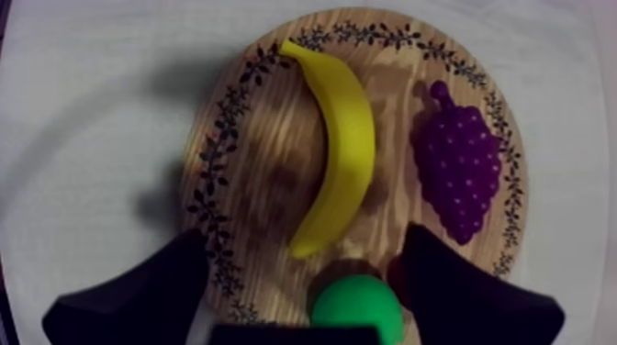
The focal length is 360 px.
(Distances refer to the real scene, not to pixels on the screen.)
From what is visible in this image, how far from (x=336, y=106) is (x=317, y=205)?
0.066 meters

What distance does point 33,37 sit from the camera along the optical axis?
0.644 feet

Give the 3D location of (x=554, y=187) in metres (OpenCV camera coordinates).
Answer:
(0.258, 0.015, 0.330)

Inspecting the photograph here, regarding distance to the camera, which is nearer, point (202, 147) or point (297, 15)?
point (202, 147)

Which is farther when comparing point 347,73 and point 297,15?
point 297,15

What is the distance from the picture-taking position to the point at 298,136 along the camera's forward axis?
0.833 feet

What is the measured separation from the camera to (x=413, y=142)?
0.917ft

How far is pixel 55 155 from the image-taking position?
0.679 feet

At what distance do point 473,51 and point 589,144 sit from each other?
217mm

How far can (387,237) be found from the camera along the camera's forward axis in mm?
275

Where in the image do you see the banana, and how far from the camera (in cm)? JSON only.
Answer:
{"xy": [342, 138], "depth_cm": 23.0}

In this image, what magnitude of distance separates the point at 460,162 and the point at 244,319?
0.626 feet

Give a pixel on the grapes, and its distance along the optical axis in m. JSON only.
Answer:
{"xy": [458, 170], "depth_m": 0.242}

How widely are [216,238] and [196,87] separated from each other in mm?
105

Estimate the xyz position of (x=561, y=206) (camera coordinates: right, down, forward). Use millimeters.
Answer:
(275, 38, 335)

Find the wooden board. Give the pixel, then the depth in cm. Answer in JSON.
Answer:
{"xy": [248, 174], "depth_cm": 24.2}

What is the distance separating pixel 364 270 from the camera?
0.882 feet

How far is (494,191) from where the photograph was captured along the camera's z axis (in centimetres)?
24.9

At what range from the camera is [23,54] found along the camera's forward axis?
0.638 ft
